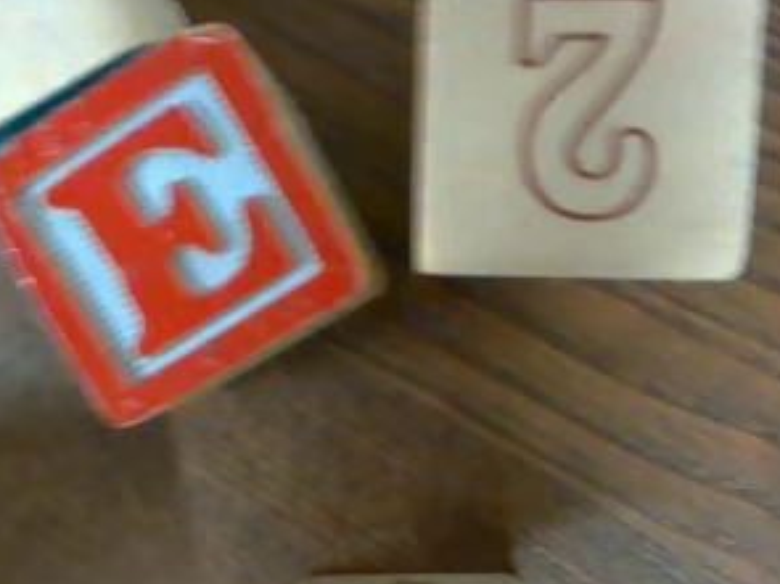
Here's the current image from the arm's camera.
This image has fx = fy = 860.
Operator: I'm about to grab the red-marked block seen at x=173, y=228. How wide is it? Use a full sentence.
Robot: The estimated width of the red-marked block seen at x=173, y=228 is 0.031 m.
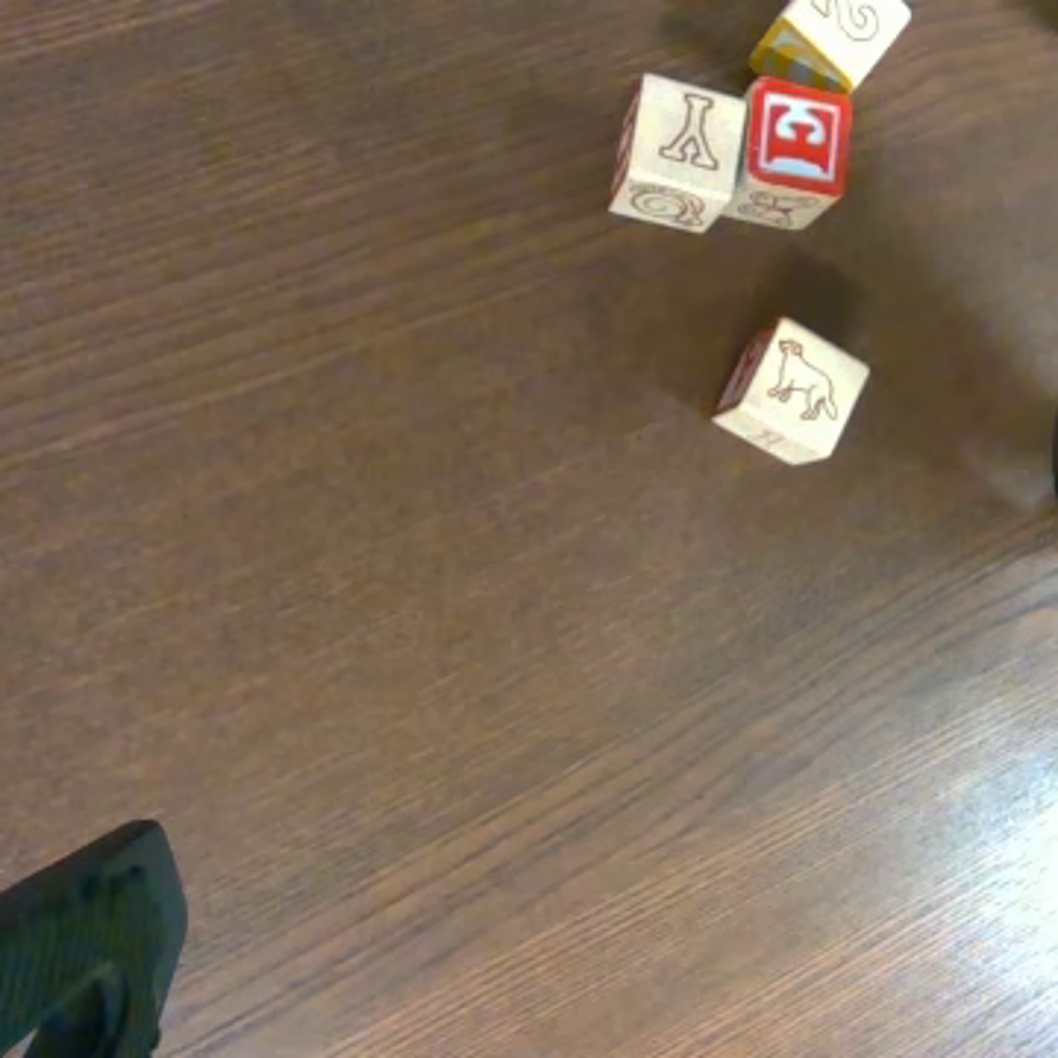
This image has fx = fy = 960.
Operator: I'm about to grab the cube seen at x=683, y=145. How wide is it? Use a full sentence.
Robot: The estimated width of the cube seen at x=683, y=145 is 0.032 m.
